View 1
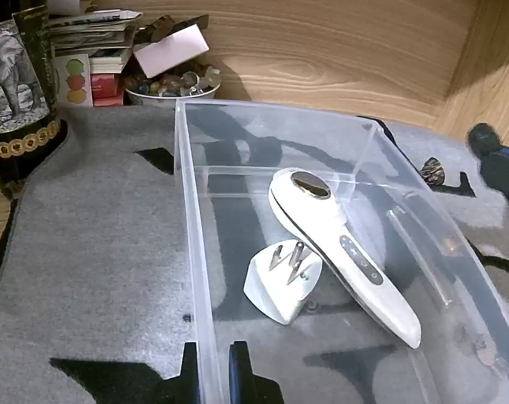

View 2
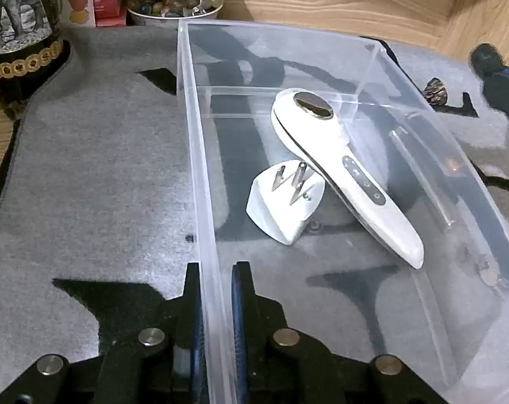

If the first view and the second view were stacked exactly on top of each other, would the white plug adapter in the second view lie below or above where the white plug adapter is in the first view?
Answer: above
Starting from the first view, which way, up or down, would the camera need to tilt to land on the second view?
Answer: down
